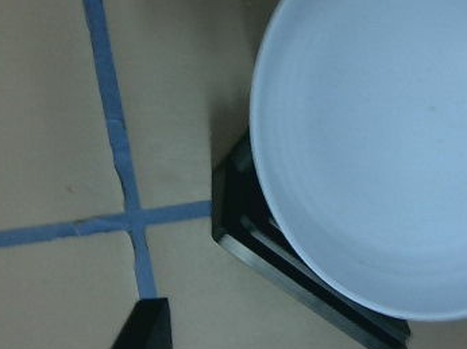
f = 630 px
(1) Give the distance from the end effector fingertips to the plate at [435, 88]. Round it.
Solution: about 19 centimetres
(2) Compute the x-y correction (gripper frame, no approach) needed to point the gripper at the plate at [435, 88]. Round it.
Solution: 5 centimetres right, 4 centimetres up
